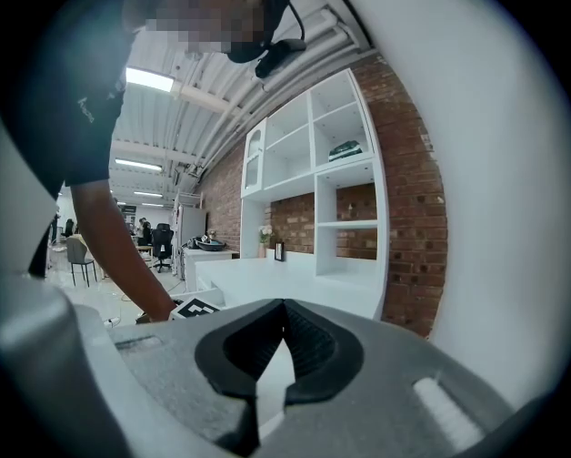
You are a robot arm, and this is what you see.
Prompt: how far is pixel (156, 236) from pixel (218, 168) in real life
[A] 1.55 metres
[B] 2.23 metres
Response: B

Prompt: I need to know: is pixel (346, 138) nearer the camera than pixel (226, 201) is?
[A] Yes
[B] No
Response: A

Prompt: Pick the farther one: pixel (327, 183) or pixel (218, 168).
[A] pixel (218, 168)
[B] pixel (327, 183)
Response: A

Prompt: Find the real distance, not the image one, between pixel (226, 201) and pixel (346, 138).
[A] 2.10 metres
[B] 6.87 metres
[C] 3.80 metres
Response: A

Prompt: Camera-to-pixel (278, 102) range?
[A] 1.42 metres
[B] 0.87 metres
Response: A

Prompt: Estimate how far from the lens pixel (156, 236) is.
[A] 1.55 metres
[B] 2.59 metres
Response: B

